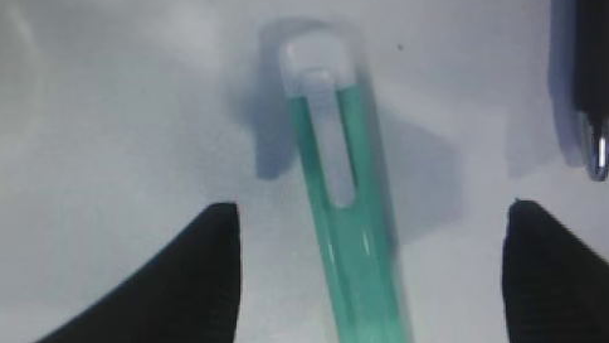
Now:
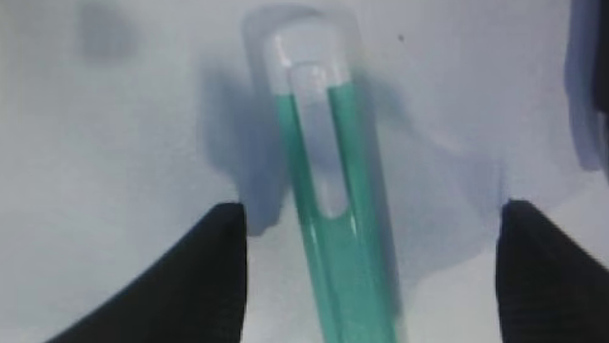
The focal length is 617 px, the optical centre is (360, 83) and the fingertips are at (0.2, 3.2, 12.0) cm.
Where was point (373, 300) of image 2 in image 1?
[379, 284]
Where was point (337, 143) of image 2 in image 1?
[345, 140]
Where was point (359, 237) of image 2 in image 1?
[366, 225]
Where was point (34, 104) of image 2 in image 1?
[70, 105]
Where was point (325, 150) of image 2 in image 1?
[334, 147]
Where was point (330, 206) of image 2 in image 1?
[339, 197]
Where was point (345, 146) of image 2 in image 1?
[352, 144]
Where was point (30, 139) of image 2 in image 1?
[66, 137]
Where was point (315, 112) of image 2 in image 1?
[324, 113]
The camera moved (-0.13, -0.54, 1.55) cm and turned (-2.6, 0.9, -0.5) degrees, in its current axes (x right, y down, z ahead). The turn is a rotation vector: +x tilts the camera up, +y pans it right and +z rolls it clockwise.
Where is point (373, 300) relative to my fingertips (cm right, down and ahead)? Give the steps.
In image 1: (379, 284)
Lens distortion: small
Corrected for the turn = (379, 284) rotated by (2.6, -0.9, 0.5) degrees = (368, 254)
Parallax in y = 254 − 300 = -46 px
Pixels from centre = 254 − 83 = 171 px
Depth = (focal length × move down − pixels from centre × move ahead) / parallax = (617 × (-0.54) − 171 × 1.55) / (-46) = (-333.18 − 265.05) / (-46) = -598.23 / (-46) = 13.0 cm
Right of the camera = (x − centre x) × depth / focal length = (373 − 360) × 13.0 / 617 = 0.3 cm
Down from the camera = (y − centre y) × depth / focal length = (300 − 83) × 13.0 / 617 = 4.6 cm
Offset = (right, down, depth) − fingertips = (0.3, 4.6, 13.0) − (0.2, 3.2, 12.0) = (0.1, 1.4, 1.0) cm
Between the fingers? maybe
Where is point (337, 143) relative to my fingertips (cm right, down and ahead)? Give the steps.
In image 1: (345, 140)
Lens distortion: small
Corrected for the turn = (345, 140) rotated by (2.6, -0.9, 0.5) degrees = (335, 112)
Parallax in y = 112 − 143 = -31 px
Pixels from centre = 112 − 83 = 29 px
Depth = (focal length × move down − pixels from centre × move ahead) / parallax = (617 × (-0.54) − 29 × 1.55) / (-31) = (-333.18 − 44.95) / (-31) = -378.13 / (-31) = 12.2 cm
Right of the camera = (x − centre x) × depth / focal length = (337 − 360) × 12.2 / 617 = -0.5 cm
Down from the camera = (y − centre y) × depth / focal length = (143 − 83) × 12.2 / 617 = 1.2 cm
Offset = (right, down, depth) − fingertips = (-0.5, 1.2, 12.2) − (0.2, 3.2, 12.0) = (-0.7, -2.0, 0.2) cm
Between the fingers? no
